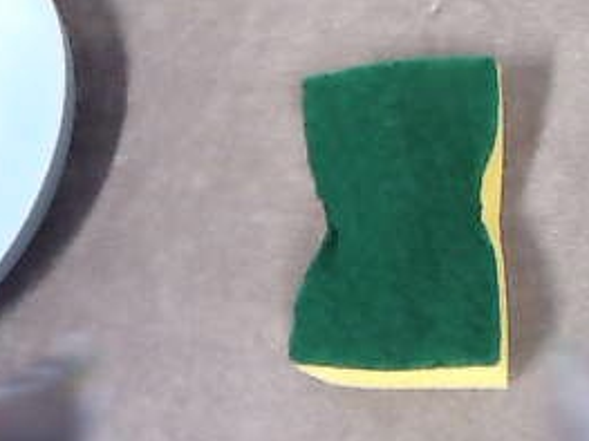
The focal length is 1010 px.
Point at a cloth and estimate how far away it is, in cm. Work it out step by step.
Pixel: (404, 216)
Endpoints: (400, 59), (400, 388)
Span in the image = 388 - 59 = 329 px
Real span ~ 10.3 cm
Depth = focal length * real span / span in the image = 1010 * 10.3 / 329 = 31.6 cm
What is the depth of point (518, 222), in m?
0.331
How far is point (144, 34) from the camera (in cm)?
41.7
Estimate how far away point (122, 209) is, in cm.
39.2
